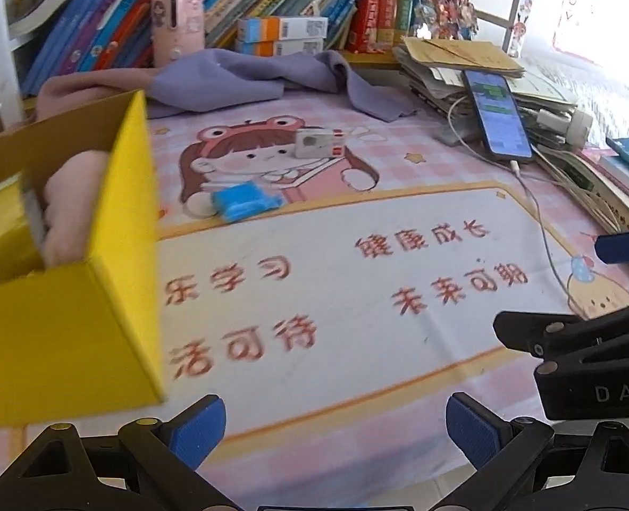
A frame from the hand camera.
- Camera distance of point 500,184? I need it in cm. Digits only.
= 44.3
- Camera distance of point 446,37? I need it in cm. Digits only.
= 67.4
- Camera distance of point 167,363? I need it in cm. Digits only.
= 24.0
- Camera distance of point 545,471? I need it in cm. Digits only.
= 7.2
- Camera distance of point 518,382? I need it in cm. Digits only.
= 24.1
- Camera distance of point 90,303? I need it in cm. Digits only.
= 14.9
